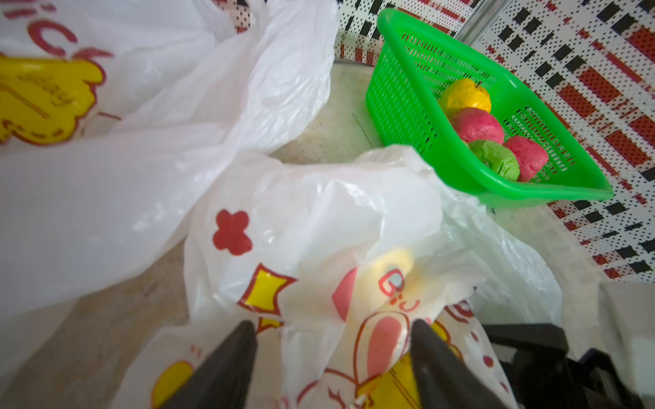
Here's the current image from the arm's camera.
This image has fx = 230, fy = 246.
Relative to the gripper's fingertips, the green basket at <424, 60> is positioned 14.6 cm to the right, 11.1 cm up and 34.9 cm forward.
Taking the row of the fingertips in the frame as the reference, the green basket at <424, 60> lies above it.
